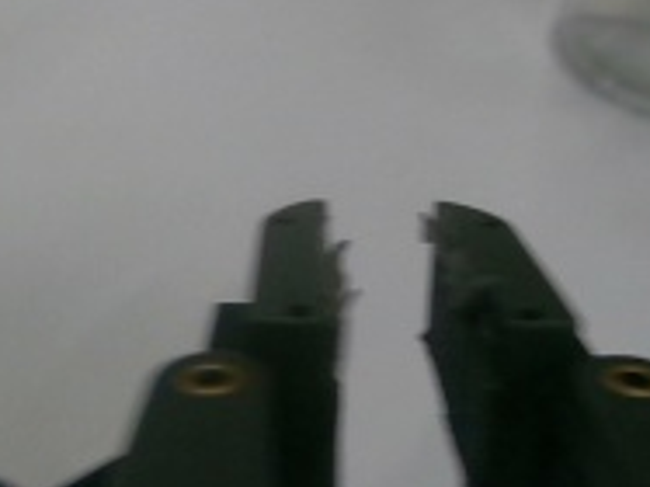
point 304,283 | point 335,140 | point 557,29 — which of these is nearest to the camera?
point 304,283

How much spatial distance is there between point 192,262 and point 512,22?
17.1cm

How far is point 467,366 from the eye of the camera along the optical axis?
3.48 inches

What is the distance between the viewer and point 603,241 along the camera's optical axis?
0.227 m

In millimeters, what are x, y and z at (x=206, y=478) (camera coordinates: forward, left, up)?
(63, 10, -20)

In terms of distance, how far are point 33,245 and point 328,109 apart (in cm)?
10.3

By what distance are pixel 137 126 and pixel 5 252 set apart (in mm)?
58

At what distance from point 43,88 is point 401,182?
11.4 centimetres

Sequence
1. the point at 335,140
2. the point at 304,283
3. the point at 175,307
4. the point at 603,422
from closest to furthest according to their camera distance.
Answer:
the point at 603,422 → the point at 304,283 → the point at 175,307 → the point at 335,140

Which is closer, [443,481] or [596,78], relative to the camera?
[443,481]

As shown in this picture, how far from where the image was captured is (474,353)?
8.6cm

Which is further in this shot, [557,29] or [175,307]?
[557,29]

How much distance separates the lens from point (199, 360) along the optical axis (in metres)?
0.080

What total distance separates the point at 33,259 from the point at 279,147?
0.263ft

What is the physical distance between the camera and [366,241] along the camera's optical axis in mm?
213

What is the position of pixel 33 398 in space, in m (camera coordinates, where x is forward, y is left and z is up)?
(0.168, 0.066, -0.035)

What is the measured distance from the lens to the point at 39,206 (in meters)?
0.205

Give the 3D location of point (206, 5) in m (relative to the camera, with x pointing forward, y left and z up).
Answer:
(0.276, 0.042, 0.085)

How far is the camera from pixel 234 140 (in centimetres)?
23.2

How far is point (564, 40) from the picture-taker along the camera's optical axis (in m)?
0.283

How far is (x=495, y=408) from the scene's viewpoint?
8.1cm

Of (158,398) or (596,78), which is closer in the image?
(158,398)
